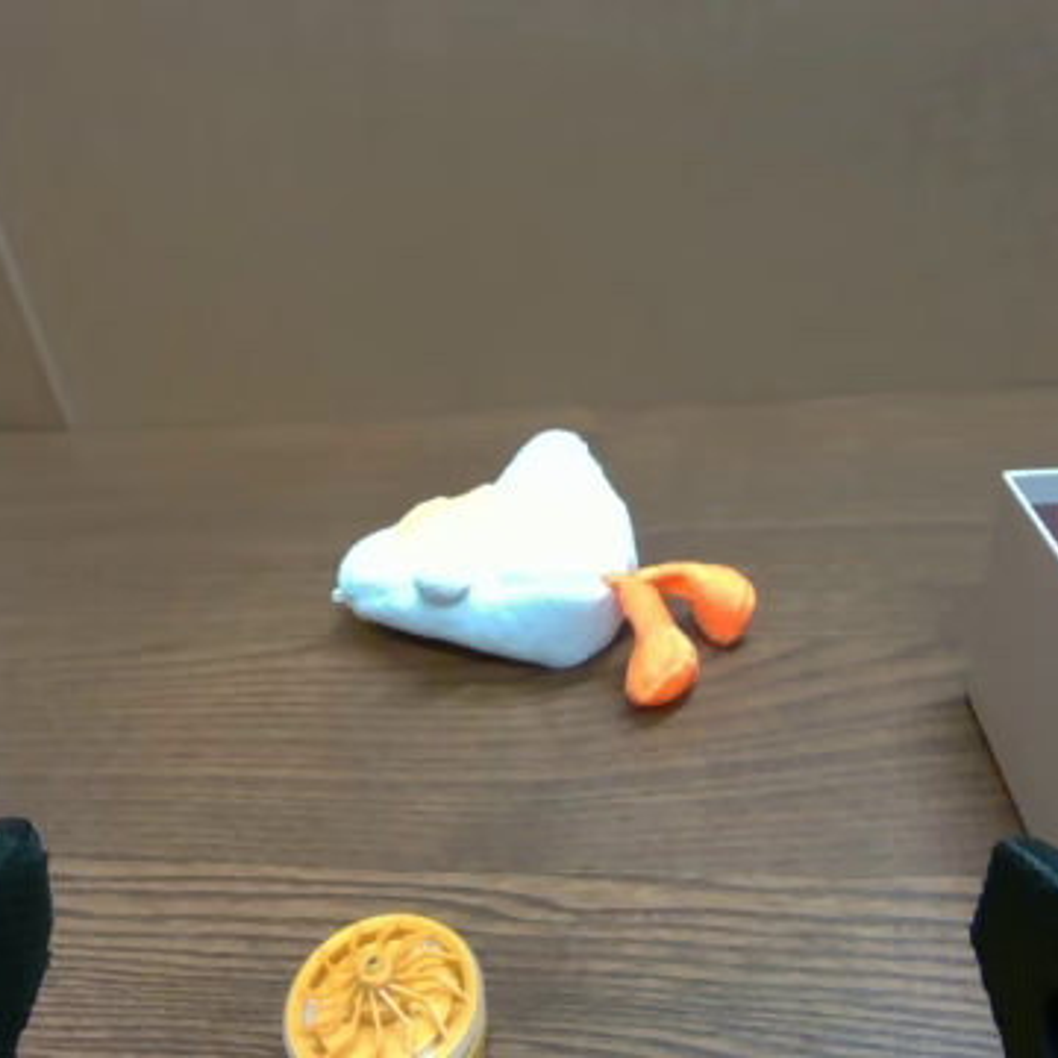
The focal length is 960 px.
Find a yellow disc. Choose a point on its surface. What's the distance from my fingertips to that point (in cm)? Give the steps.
Where the fingertips would meet: at (512, 870), depth ≈ 9.5 cm
Yellow disc: at (389, 983), depth ≈ 24.6 cm
Forward = object depth − fingertip depth = 24.6 − 9.5 = 15.1 cm
Right of the fingertips ≈ -3.3 cm
Down from the fingertips ≈ 8.3 cm
Straight-line distance = √(forward² + right² + down²) = √(15.1² + (-3.3)² + 8.3²) = 17.5 cm
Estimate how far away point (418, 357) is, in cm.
61.6
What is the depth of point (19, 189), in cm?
58.9
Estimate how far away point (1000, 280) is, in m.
0.548
